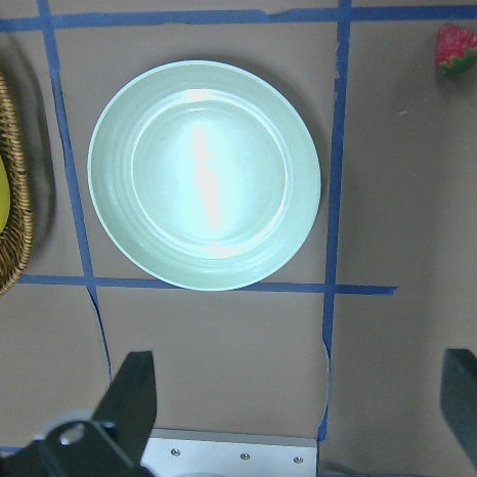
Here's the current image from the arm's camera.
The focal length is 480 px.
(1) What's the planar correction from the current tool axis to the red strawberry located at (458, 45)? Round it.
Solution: The alignment correction needed for the red strawberry located at (458, 45) in the gripper's frame is 0.12 meters to the right and 0.14 meters up.
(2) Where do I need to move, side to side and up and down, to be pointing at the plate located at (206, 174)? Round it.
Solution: Go 0.07 meters to the left and 0.04 meters up.
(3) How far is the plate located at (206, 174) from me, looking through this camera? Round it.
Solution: Estimated at 0.41 meters.
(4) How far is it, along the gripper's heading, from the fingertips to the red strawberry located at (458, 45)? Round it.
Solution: The red strawberry located at (458, 45): 0.22 meters.
